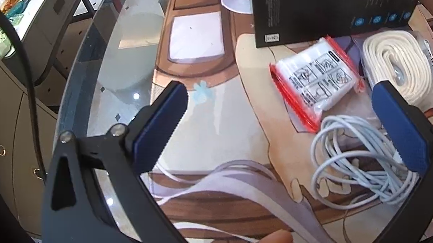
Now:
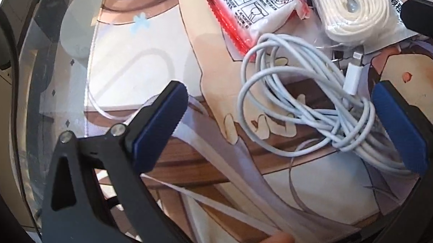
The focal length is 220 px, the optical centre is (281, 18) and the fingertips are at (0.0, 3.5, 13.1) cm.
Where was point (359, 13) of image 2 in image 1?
[406, 86]
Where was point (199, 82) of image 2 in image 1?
[267, 151]
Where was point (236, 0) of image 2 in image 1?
[302, 80]
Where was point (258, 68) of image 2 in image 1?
[324, 143]
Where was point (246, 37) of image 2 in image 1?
[311, 114]
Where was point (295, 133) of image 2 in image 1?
[350, 190]
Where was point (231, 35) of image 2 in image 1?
[297, 111]
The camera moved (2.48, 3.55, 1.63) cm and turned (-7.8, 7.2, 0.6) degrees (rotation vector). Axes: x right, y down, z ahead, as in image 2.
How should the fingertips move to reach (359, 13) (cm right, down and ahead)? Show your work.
Same point in image 1: (406, 86)
Lens distortion: too large to triangulate
Depth ≈ 14.7 cm
Right of the camera ≈ 5.4 cm
Down from the camera ≈ -0.3 cm
From the fingertips = (right, down, depth) - fingertips = (5.4, -0.3, 14.7) - (0.0, 3.5, 13.1) = (5.4, -3.8, 1.6) cm
Is that point where the fingertips would close? no
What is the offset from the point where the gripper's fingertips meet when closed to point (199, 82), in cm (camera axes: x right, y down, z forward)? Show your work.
Same point in image 1: (267, 151)
Lens distortion: too large to triangulate
Depth ≈ 12.8 cm
Right of the camera ≈ -5.1 cm
Down from the camera ≈ 4.0 cm
From the fingertips = (right, down, depth) - fingertips = (-5.1, 4.0, 12.8) - (0.0, 3.5, 13.1) = (-5.1, 0.5, -0.3) cm
Is that point where the fingertips would close? no
